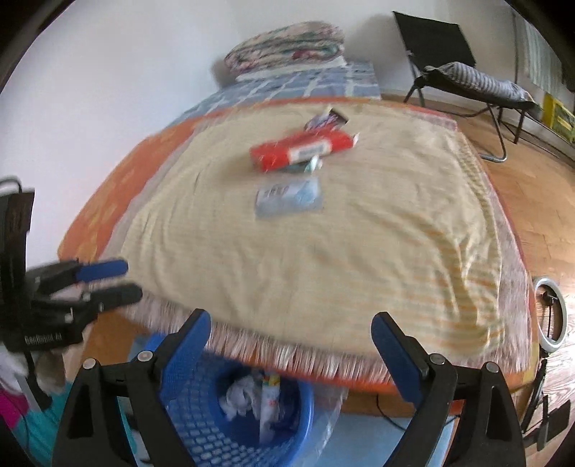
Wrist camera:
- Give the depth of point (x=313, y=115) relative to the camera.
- The depth is 40.3cm.
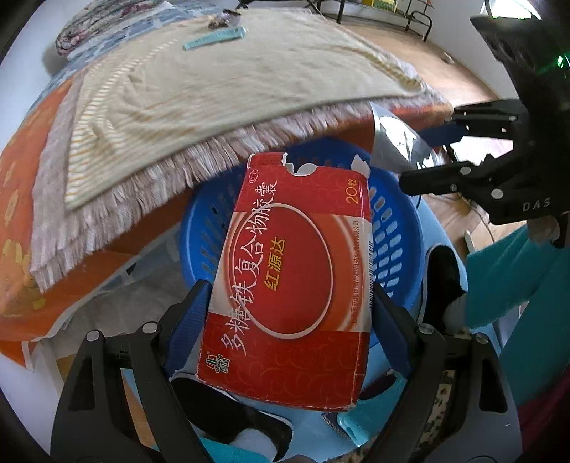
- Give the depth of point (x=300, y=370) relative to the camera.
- The depth is 8.0cm.
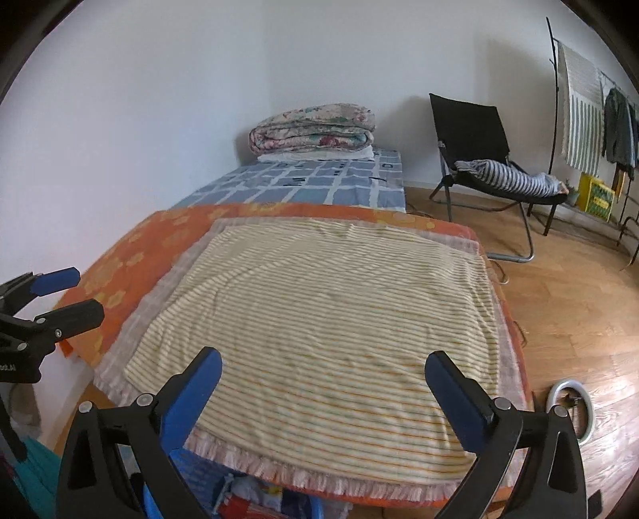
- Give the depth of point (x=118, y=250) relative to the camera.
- The depth is 62.8cm.
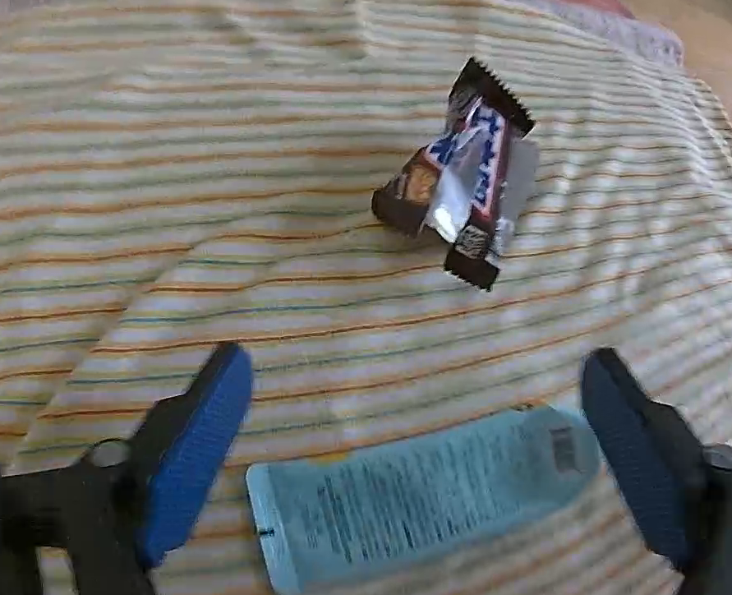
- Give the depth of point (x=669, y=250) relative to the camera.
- The depth is 20.2cm.
